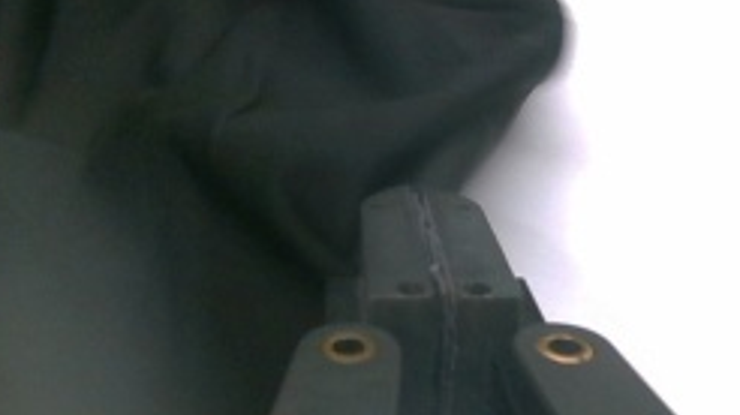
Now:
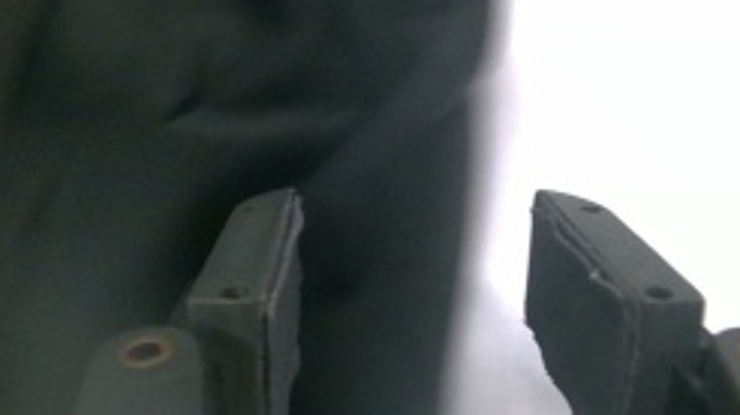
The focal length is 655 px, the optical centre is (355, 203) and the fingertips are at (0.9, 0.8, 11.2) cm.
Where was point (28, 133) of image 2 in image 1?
[135, 155]
